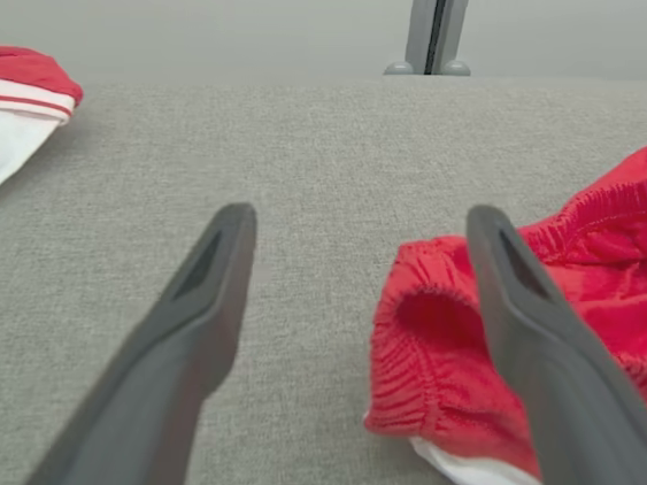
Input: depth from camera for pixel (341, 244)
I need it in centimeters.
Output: 25.0 cm
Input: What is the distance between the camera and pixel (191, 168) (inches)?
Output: 11.5 in
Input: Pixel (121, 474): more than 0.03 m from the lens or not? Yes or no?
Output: yes
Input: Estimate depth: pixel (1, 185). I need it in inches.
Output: 11.0 in
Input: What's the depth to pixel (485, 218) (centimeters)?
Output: 9.7 cm
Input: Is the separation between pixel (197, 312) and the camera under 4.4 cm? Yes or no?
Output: no
